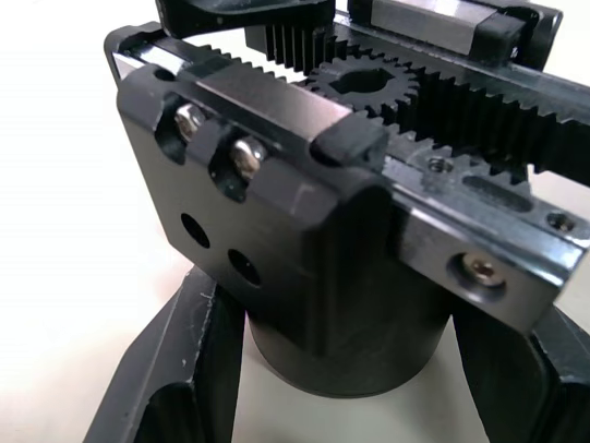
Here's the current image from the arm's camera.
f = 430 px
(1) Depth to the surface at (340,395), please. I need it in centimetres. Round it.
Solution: Around 9 centimetres.
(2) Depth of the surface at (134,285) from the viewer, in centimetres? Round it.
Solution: Around 11 centimetres.
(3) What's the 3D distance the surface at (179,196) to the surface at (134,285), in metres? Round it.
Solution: Around 0.06 metres.
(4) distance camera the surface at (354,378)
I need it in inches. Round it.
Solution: Around 3 inches.
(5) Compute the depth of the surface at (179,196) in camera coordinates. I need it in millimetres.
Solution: Around 63 millimetres.
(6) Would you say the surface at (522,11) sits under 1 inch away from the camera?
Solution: No.
